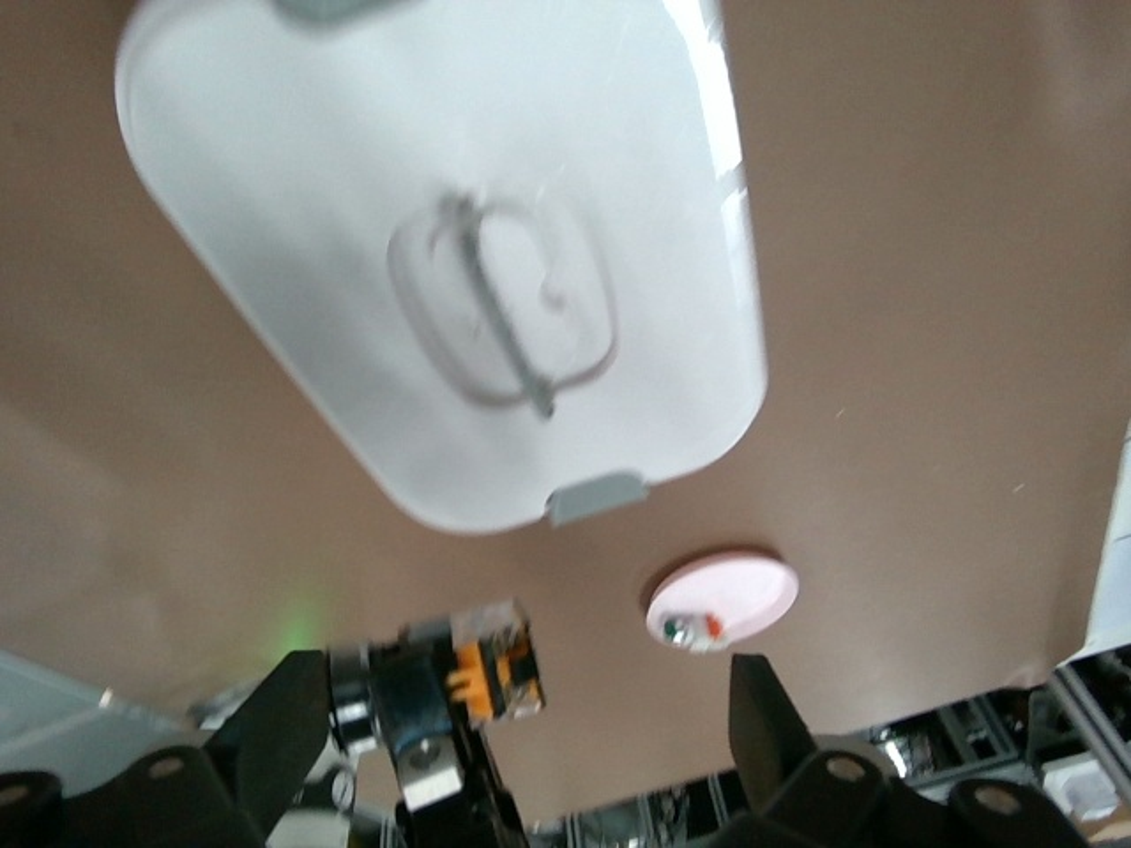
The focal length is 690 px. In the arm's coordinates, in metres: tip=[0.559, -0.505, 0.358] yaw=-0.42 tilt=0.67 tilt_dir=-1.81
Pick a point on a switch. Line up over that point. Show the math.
Switch: pixel (486, 659)
Spot straight below the gripper: (480, 262)
Gap right in the picture ≈ -0.014 m
Gap up in the picture ≈ -0.060 m
Picture right, in the arm's axes = (cos(yaw), sin(yaw)) = (cos(-0.42), sin(-0.42)) = (0.913, -0.408)
Picture up, in the arm's axes = (-sin(yaw), cos(yaw)) = (0.408, 0.913)
Move = gap right · picture right + gap up · picture up = -0.014 · (0.913, -0.408) + (-0.060) · (0.408, 0.913) = (-0.037, -0.049) m
New position = tip + move = (0.559, -0.505) + (-0.037, -0.049) = (0.522, -0.554) m
Distance to move = √((-0.037)² + (-0.049)²) = 0.061 m
Lined up already (within 0.02 m)? 0.061 ≥ 0.02, so no
